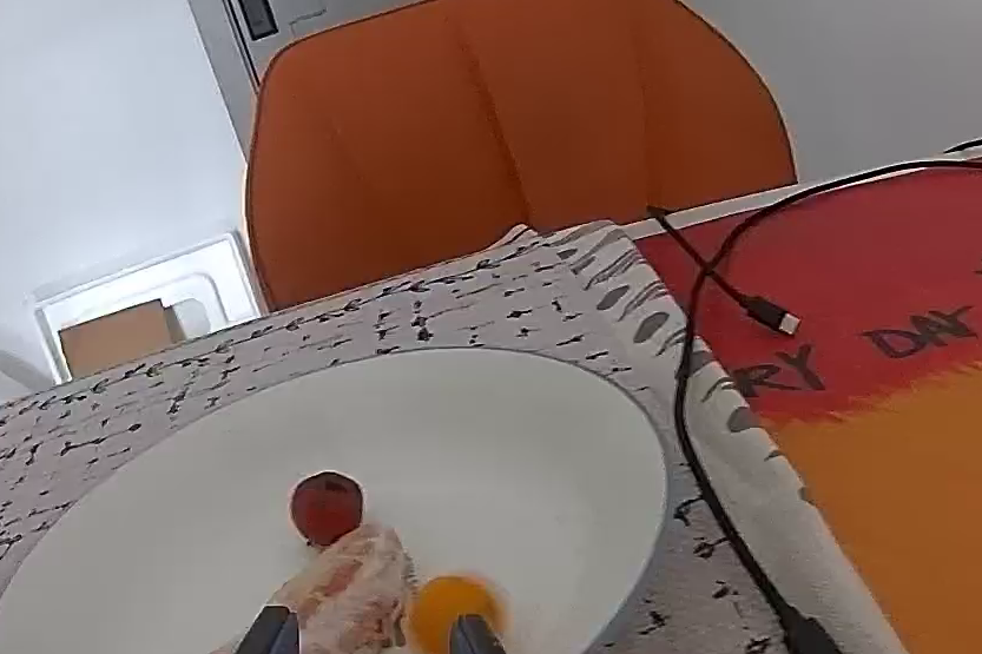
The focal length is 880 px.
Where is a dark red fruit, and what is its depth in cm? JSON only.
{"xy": [328, 506], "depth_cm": 28.8}
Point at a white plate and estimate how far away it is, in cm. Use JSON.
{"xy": [511, 468], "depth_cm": 28.6}
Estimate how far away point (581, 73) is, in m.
0.742
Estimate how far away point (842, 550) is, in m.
0.208
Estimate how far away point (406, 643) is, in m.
0.241
